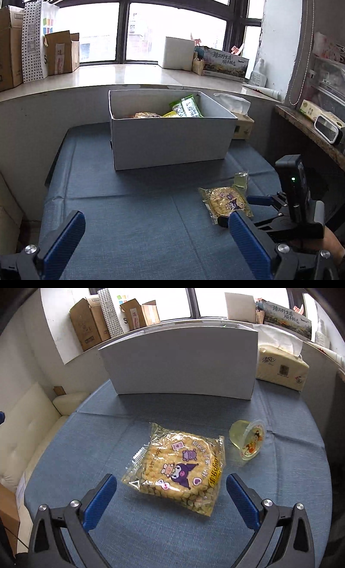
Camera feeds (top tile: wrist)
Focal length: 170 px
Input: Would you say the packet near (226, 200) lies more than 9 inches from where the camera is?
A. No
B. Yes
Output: B
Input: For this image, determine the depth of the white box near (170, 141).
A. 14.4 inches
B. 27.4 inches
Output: A
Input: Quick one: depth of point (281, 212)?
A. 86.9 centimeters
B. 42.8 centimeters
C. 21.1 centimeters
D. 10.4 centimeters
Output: C
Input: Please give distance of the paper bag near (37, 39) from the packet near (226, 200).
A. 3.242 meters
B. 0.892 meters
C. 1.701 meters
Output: B
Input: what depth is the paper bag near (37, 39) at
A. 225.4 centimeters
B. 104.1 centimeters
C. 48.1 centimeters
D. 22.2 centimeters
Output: C
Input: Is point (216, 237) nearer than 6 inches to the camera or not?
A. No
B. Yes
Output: A
